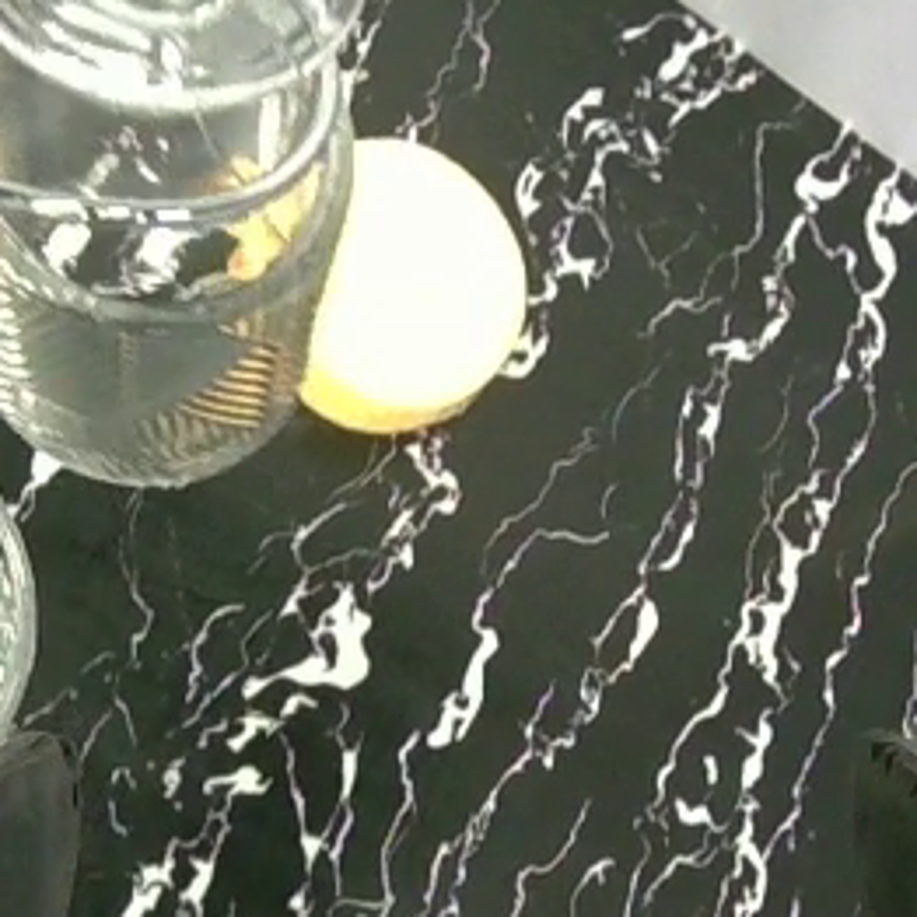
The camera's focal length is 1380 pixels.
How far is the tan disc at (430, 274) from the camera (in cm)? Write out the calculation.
Physical span ~ 10.8 cm
Opposite edges: (395, 432), (455, 166)
Apparent span = sqrt((455 - 395)**2 + (432 - 166)**2) = 273 px
Distance = focal length * physical span / apparent span = 1380 * 10.8 / 273 = 54.6 cm
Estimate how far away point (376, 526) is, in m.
0.540
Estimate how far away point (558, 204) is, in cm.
59.9
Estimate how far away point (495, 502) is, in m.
0.560
